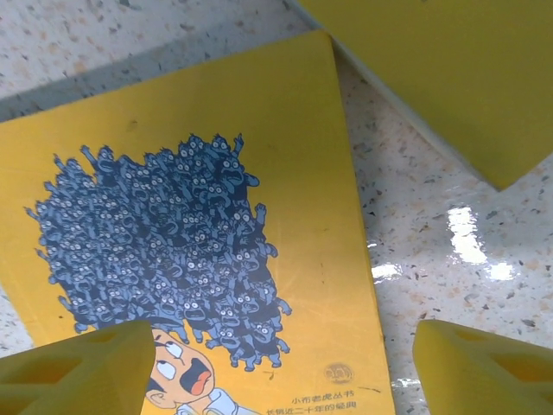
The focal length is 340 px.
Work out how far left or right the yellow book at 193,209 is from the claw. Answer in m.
0.028 metres to the left
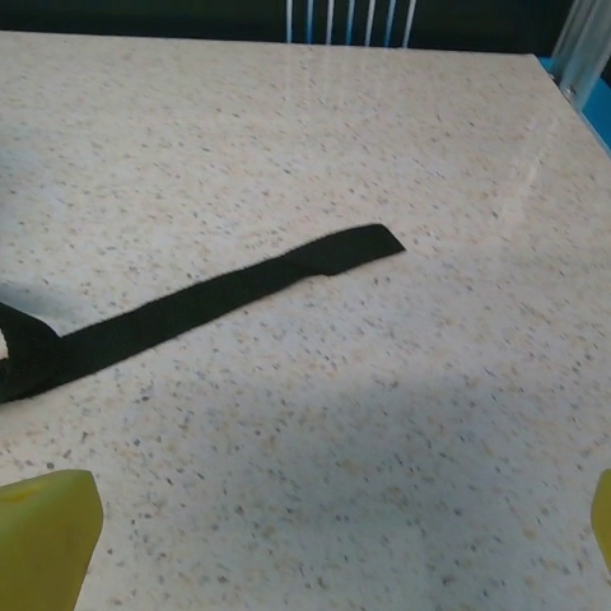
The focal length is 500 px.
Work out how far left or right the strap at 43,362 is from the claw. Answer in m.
0.126 metres to the left
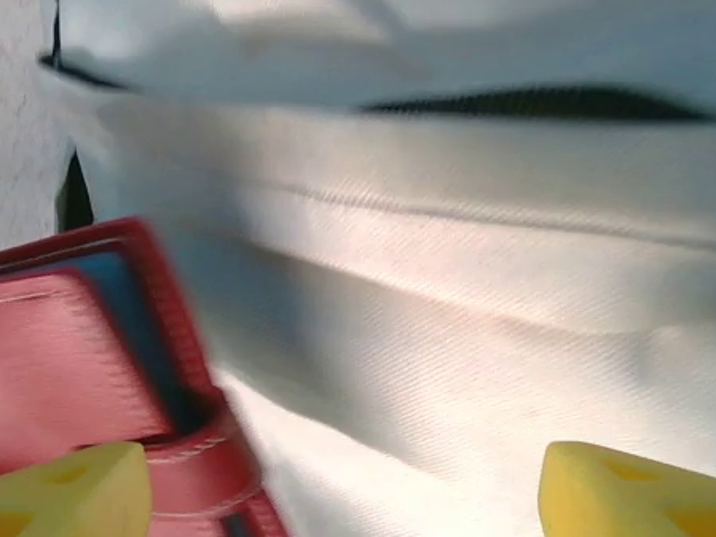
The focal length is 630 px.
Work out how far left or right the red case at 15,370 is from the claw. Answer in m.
0.067 metres to the left
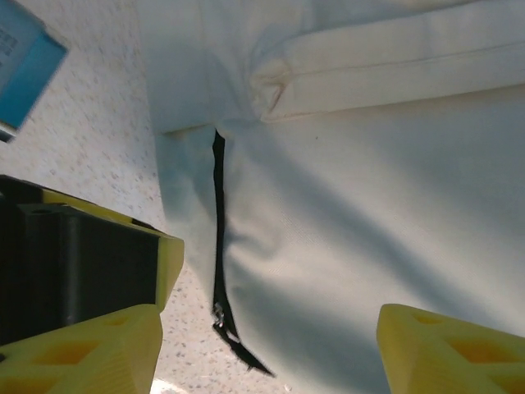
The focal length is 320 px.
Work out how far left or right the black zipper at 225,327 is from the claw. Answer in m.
0.024 metres to the left
